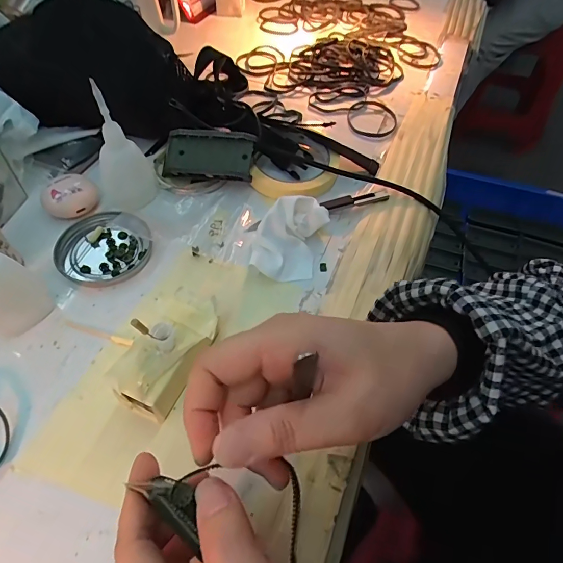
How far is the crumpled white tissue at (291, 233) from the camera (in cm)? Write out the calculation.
Edges: (302, 195), (275, 280)
Actual span ≈ 7.7 cm
Span in the image = sqrt((302 - 275)^2 + (280 - 195)^2) = 89 px
Focal length ≈ 390 px
Distance from the camera = focal length * actual span / span in the image = 390 * 7.7 / 89 = 33.7 cm
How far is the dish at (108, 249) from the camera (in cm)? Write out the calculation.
Edges: (53, 248), (151, 248)
Actual span ≈ 8.6 cm
Span in the image = 151 - 53 = 98 px
Distance from the camera = focal length * actual span / span in the image = 390 * 8.6 / 98 = 34.2 cm
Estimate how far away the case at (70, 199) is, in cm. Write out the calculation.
Edges: (40, 196), (99, 196)
Actual span ≈ 5.5 cm
Span in the image = 99 - 40 = 59 px
Distance from the camera = focal length * actual span / span in the image = 390 * 5.5 / 59 = 36.4 cm
